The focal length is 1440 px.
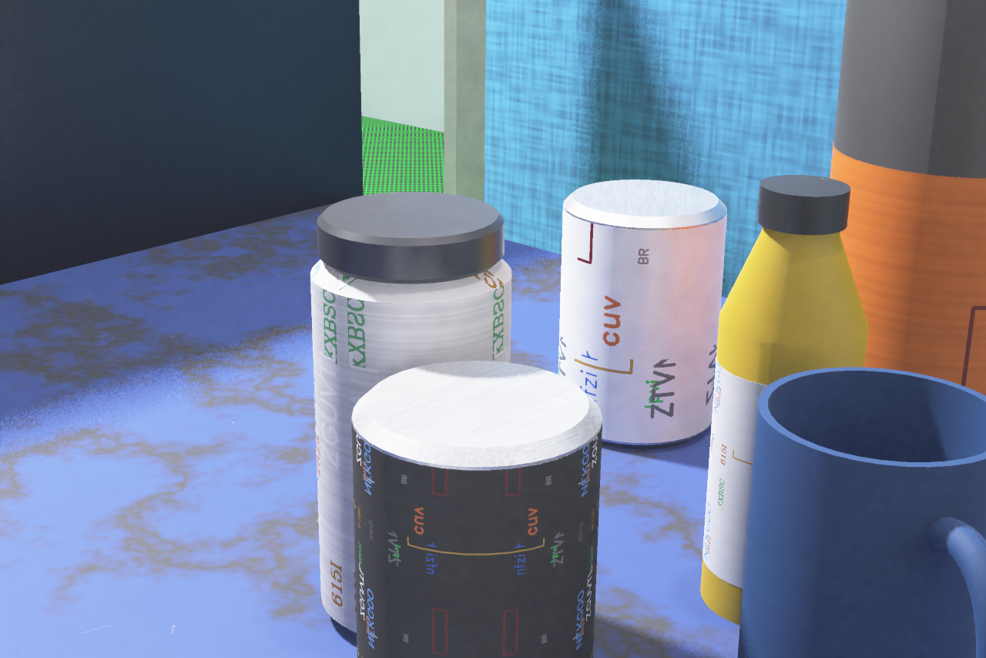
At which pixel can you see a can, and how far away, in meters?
(642,307), 0.629 meters

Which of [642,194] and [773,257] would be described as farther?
[642,194]

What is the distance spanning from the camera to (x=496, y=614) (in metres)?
0.407

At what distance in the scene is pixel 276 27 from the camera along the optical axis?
981 millimetres

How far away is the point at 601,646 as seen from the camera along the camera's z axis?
501mm

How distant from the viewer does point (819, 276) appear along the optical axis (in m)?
0.476

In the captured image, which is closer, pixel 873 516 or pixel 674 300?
pixel 873 516

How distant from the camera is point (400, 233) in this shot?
0.453 meters

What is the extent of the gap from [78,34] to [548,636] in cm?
59.0

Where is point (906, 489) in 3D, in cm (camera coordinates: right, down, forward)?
(11.3, 4.4, 39.2)

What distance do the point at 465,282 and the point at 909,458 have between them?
153 mm

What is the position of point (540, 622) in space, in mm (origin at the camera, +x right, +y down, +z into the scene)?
(14, 85, 413)

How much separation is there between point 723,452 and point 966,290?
107 mm

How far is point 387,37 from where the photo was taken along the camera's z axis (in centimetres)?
491.5

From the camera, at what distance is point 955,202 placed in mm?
506

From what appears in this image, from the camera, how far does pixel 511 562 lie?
402mm

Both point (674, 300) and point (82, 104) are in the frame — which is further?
point (82, 104)

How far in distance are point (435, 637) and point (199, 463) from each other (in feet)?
0.837
